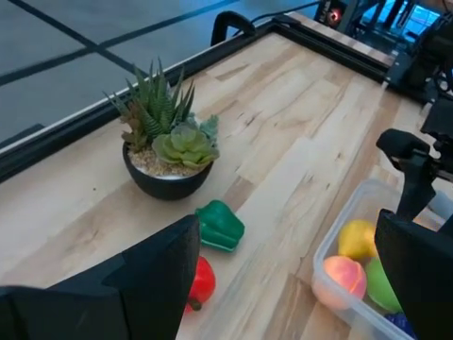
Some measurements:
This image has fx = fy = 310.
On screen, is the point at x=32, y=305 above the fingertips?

No

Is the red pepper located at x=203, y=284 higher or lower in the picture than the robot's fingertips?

Lower

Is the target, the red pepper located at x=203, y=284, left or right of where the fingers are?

Left

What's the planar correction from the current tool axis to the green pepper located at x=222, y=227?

4.8 cm left, then 10.7 cm down

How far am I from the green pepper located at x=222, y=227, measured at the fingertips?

22.0 cm

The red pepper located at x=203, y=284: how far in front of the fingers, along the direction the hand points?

12.5 cm

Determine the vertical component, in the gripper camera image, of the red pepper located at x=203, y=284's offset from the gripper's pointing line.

13.1 cm down

